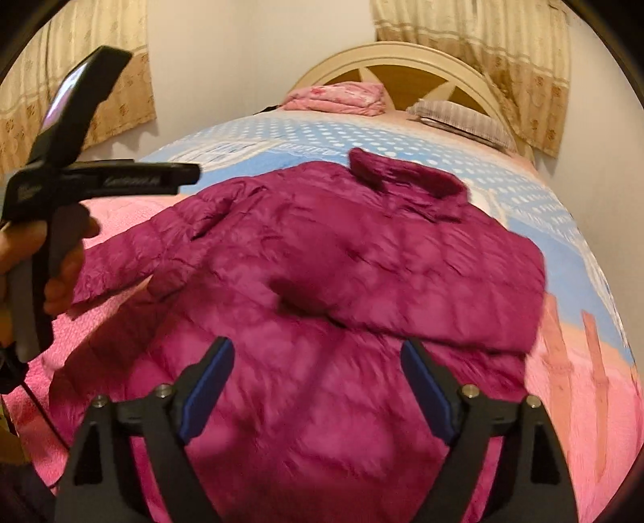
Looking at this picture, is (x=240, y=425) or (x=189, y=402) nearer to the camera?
(x=189, y=402)

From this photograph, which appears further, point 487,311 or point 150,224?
point 150,224

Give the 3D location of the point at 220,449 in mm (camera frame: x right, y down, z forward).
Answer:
(-59, 109, 118)

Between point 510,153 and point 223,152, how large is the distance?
1.429 metres

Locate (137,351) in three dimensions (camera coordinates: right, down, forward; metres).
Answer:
(-0.154, 0.066, 0.166)

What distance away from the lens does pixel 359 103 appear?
1078 mm

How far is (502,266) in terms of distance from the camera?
8.72 inches

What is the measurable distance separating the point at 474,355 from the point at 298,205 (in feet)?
0.850

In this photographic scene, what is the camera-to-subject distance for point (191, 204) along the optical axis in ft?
1.105

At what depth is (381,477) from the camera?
0.108 metres

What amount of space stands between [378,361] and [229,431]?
115mm

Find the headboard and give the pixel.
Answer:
[402,60]

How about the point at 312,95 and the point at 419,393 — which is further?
the point at 312,95

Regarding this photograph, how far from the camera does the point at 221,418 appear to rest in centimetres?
13.4

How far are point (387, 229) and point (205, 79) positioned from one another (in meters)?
2.118

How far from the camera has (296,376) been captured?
0.514ft

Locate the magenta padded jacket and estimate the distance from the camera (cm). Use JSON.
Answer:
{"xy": [322, 273], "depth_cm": 22.0}

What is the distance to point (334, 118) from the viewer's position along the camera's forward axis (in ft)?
3.097

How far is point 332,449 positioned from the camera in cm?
12.4
